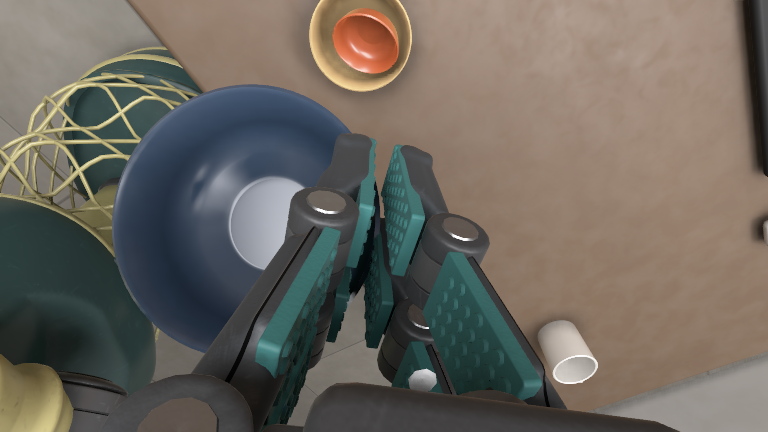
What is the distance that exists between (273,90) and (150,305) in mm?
90

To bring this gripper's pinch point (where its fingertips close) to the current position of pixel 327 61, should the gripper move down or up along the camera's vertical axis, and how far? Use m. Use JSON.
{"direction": "up", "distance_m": 0.197}

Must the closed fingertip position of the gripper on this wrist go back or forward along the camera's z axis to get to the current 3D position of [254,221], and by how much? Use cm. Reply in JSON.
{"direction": "forward", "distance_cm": 4.7}

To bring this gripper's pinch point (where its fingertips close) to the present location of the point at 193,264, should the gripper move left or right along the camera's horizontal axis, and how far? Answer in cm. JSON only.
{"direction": "left", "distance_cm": 7.7}

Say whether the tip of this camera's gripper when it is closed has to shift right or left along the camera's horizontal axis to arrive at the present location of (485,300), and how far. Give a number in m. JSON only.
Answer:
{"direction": "right", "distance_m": 0.025}

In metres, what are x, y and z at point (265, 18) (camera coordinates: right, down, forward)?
(-0.148, -0.246, 0.505)

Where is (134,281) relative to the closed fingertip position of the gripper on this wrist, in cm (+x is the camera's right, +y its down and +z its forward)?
(-8.6, 2.0, 1.2)

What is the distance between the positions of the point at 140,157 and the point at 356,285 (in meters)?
0.095

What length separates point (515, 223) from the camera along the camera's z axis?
680 millimetres

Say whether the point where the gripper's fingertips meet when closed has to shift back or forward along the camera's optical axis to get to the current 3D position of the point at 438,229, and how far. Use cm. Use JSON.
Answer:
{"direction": "back", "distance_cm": 4.1}

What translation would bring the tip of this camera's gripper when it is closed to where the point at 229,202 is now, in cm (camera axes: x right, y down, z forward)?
(-6.5, -1.0, 4.7)

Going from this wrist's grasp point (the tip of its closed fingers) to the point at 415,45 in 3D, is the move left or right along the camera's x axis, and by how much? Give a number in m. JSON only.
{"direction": "right", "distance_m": 0.046}

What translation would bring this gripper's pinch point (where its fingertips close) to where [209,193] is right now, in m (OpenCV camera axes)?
(-0.073, -0.014, 0.044)

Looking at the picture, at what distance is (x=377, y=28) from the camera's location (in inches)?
18.81

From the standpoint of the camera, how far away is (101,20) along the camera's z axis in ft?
3.794

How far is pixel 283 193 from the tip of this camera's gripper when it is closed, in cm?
6.4

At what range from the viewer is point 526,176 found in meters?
0.634

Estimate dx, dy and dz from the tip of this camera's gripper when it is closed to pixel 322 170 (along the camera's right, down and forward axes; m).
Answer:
(-0.022, -0.024, 0.042)

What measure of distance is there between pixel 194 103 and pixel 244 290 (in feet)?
0.259

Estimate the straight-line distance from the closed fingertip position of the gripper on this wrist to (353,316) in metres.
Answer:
1.735
